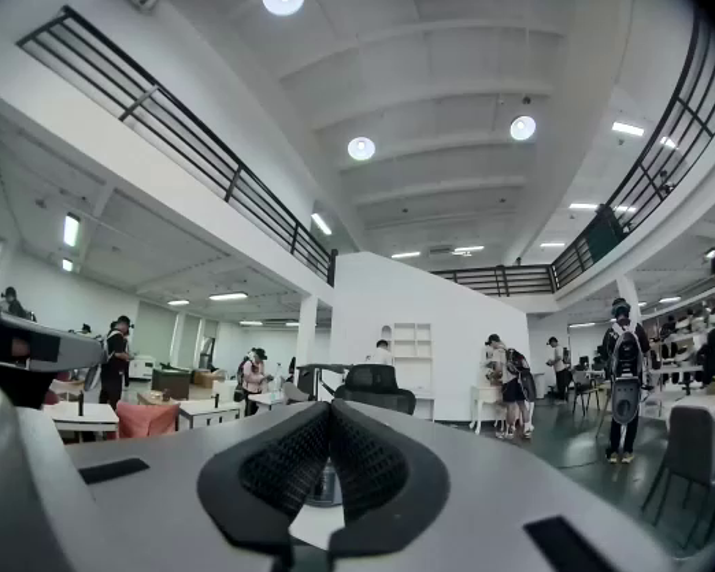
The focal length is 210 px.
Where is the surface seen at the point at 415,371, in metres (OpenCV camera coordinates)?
(1.153, 1.640, 3.804)

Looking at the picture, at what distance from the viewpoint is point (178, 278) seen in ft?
12.320

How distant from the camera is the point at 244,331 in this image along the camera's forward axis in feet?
22.218

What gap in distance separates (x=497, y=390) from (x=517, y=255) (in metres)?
4.763

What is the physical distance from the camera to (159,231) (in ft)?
7.735

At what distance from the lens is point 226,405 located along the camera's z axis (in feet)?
7.288

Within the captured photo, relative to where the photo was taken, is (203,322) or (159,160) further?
(203,322)

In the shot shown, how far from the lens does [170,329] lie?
17.724 ft

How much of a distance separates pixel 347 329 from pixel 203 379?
531.5cm

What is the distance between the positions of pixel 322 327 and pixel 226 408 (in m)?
4.018

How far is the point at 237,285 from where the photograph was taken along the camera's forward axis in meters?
4.387

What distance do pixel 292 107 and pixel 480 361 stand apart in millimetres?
6900

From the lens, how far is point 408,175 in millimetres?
5972

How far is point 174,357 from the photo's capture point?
16.876 feet

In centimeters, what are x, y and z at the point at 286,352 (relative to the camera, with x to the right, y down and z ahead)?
(-228.2, 217.7, 630.5)

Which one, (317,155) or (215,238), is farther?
(317,155)

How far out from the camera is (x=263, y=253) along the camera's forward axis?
2974 millimetres

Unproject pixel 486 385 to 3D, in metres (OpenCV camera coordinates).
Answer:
(2.460, 1.802, 3.366)

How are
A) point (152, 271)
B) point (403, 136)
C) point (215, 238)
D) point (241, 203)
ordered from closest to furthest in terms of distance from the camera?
point (215, 238)
point (241, 203)
point (152, 271)
point (403, 136)

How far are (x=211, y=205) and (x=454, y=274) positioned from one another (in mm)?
6204

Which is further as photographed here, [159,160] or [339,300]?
[339,300]

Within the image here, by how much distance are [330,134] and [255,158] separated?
96.23 inches

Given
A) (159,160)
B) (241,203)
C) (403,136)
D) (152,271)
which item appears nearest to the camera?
(159,160)
